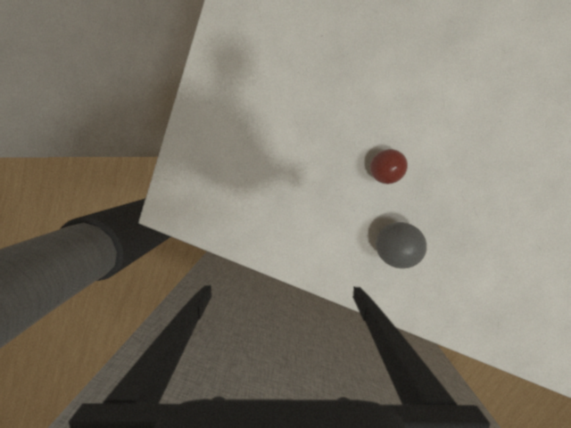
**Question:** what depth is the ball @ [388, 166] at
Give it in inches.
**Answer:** 10.6 in

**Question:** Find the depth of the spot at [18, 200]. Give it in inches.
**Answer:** 52.1 in

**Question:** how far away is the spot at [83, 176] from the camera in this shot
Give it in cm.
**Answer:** 128.3 cm

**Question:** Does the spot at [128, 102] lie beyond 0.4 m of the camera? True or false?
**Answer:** True

